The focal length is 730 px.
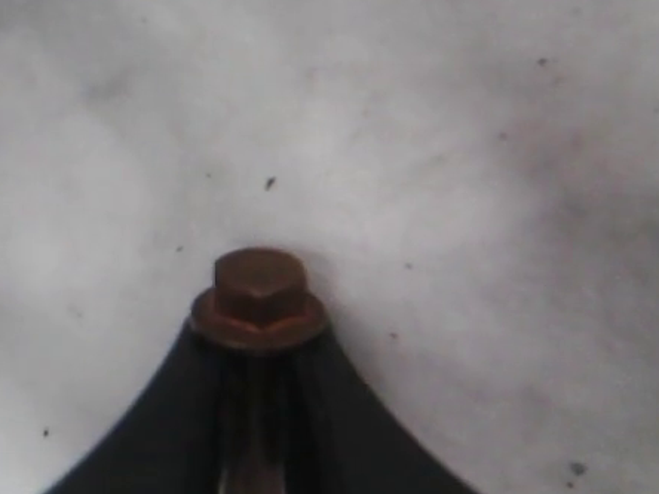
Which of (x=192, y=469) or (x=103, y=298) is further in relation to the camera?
(x=103, y=298)

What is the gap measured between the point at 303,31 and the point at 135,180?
0.037m

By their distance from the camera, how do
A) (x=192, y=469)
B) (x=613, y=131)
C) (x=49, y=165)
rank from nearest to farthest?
1. (x=192, y=469)
2. (x=613, y=131)
3. (x=49, y=165)

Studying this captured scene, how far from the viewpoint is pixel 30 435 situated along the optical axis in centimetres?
14.0

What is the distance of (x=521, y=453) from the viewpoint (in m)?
0.119

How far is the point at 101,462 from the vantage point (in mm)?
80

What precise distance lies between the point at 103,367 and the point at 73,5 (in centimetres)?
6.3

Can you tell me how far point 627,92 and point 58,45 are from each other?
0.085 meters

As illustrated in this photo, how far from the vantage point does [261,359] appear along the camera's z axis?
0.105m

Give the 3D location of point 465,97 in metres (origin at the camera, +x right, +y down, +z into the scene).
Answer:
(0.019, -0.021, 0.103)

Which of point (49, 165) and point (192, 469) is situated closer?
point (192, 469)

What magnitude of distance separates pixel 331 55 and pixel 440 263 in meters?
0.035

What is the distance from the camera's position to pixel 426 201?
0.358ft

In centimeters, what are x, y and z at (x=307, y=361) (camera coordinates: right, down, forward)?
(-0.3, 1.6, 10.6)

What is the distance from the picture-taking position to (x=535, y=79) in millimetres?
100

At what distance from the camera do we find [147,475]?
0.077m

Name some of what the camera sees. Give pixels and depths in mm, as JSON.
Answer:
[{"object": "rusty hex-head bolt", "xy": [256, 298], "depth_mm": 105}]

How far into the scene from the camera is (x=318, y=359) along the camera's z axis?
0.105 meters
